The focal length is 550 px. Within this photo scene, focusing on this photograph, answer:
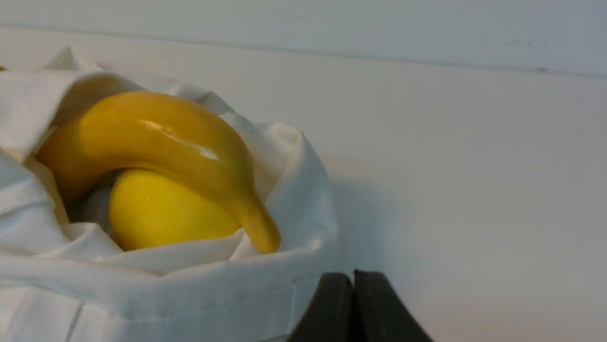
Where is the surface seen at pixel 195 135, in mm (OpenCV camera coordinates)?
(-49, -16, 253)

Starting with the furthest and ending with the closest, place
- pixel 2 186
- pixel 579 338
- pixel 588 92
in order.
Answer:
1. pixel 588 92
2. pixel 579 338
3. pixel 2 186

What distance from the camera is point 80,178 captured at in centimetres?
29.0

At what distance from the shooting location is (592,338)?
29.6 centimetres

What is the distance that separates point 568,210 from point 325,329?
35.0 centimetres

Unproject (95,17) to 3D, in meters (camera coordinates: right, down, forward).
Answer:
(-0.215, -0.159, 0.588)

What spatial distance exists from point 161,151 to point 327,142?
8.14 inches

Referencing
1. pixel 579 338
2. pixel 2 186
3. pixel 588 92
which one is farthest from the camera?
pixel 588 92

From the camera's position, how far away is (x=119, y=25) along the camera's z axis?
59.1cm

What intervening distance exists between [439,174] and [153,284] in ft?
0.832

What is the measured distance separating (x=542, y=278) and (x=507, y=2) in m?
0.307

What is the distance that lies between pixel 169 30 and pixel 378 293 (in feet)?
1.758

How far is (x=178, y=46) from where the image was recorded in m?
0.587

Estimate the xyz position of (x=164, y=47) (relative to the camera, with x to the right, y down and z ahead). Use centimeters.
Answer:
(-14.3, -12.8, 58.3)

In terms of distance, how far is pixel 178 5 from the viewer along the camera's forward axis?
1.868 feet

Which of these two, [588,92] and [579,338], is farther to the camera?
[588,92]

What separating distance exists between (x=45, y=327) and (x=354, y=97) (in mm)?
349

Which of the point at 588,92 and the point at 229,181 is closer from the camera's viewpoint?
the point at 229,181

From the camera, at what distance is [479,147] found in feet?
1.479

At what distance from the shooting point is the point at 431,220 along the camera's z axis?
0.372m

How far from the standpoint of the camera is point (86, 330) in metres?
0.227

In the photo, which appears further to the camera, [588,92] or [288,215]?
[588,92]

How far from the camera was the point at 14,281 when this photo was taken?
23.0cm
